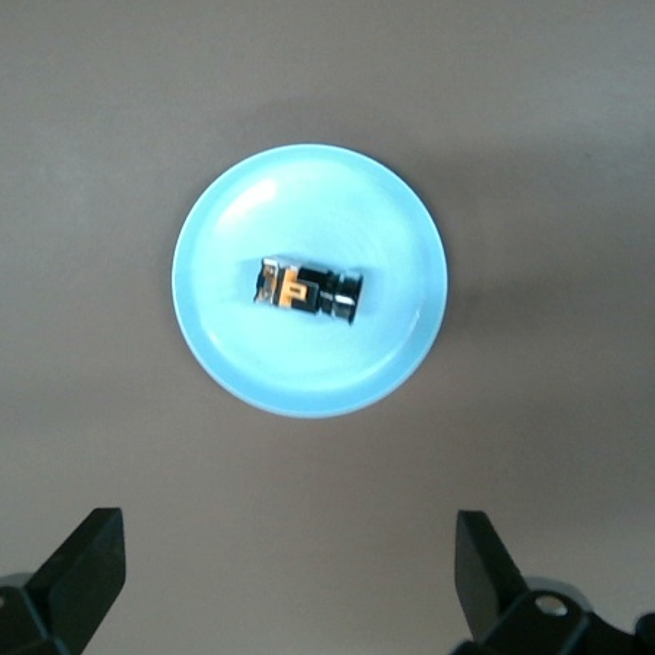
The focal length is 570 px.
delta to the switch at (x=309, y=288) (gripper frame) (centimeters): 0.0 right; 7.0 up; 20.1 forward
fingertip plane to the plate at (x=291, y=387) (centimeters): 24.4
